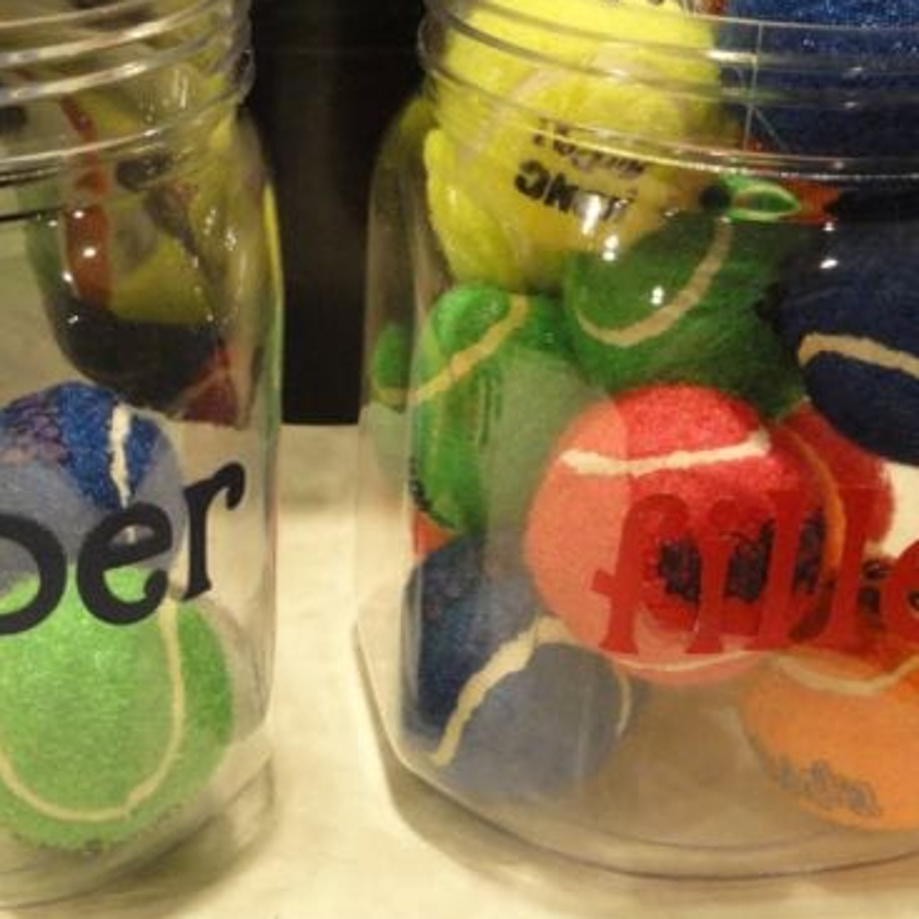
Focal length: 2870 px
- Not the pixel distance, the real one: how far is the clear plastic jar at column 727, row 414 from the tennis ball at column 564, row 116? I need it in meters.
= 0.058
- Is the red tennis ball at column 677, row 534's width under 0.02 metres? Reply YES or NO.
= NO
